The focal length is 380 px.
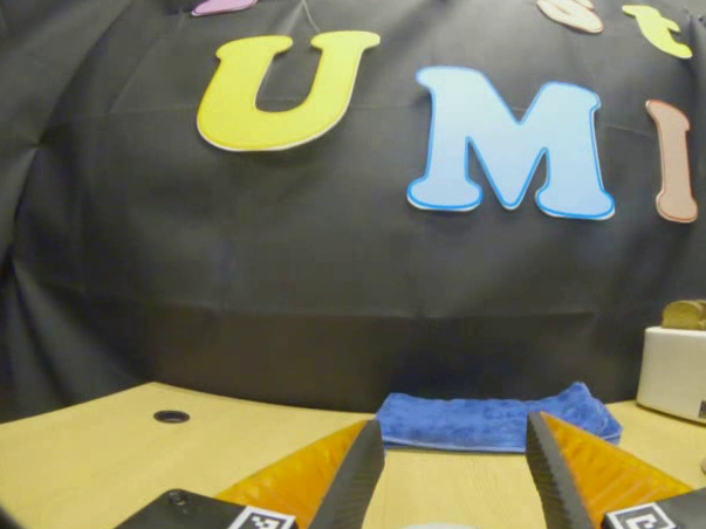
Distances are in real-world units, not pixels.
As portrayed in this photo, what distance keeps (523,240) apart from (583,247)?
116 millimetres

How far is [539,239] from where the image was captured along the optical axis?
56.9 centimetres

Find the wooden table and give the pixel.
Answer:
(83, 458)

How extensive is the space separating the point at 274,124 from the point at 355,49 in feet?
0.824

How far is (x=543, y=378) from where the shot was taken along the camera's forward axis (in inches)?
21.68

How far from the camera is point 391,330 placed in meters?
0.589

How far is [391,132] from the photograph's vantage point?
2.044ft

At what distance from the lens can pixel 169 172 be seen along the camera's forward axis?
25.66 inches

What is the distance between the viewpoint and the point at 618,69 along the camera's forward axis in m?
0.606

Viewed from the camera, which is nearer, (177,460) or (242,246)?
(177,460)

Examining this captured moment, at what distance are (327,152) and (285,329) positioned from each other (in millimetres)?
347

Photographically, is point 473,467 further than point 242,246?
No

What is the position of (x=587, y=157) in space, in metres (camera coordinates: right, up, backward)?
(0.427, 0.236, -0.574)

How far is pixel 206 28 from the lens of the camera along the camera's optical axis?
2.360ft

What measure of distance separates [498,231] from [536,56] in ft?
1.582

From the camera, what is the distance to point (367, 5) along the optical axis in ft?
2.264

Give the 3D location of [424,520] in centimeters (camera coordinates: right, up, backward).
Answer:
(4.7, -26.9, -26.6)

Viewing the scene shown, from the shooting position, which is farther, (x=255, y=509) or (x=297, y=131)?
(x=297, y=131)
